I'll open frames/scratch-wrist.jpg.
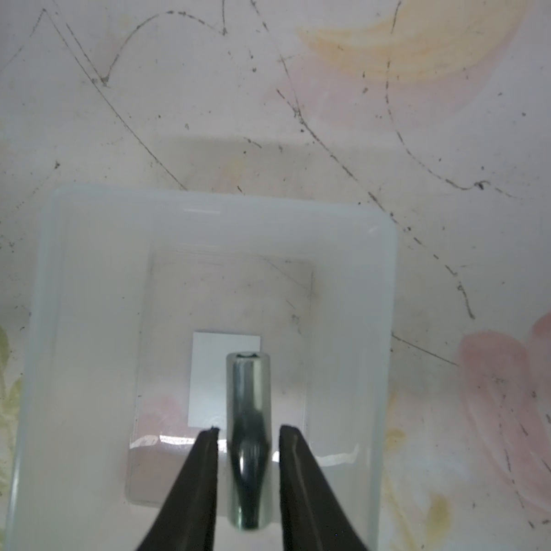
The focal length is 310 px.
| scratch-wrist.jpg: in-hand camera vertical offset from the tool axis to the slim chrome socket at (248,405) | up by 1.8 cm |
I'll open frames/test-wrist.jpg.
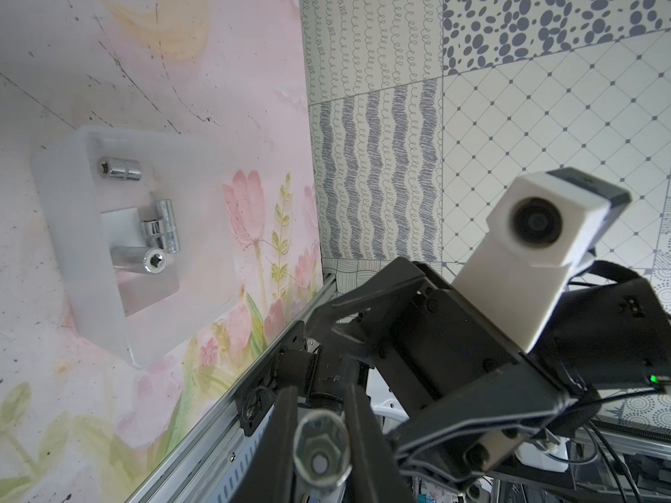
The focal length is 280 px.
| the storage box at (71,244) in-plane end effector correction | left by 16.3 cm, up by 0.4 cm |
